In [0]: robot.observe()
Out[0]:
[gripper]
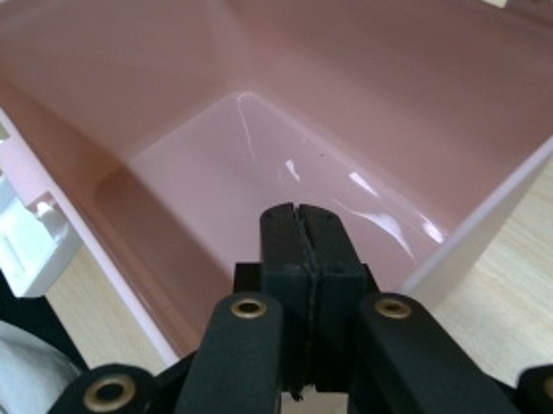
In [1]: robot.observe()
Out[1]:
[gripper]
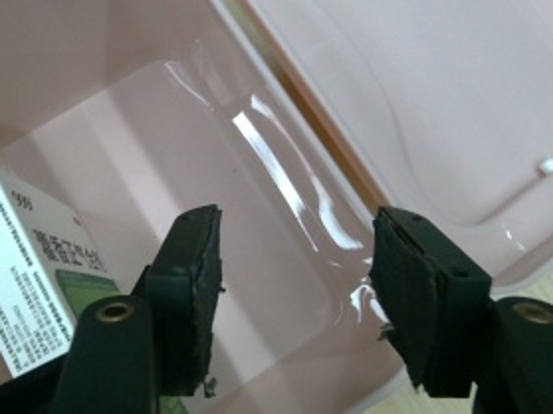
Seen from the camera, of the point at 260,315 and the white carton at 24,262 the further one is the point at 260,315.
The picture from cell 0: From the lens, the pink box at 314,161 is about 285 millimetres away.
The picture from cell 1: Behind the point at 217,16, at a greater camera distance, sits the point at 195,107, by 115 millimetres.
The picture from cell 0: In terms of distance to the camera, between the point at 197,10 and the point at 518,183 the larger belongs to the point at 197,10.
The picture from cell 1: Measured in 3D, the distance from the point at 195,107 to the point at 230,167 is 46 millimetres.
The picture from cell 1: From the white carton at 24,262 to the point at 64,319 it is 28 millimetres.
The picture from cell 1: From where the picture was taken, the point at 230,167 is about 272 millimetres away.
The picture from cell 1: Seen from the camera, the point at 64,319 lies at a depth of 162 millimetres.
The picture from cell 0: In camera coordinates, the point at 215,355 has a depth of 61 millimetres.
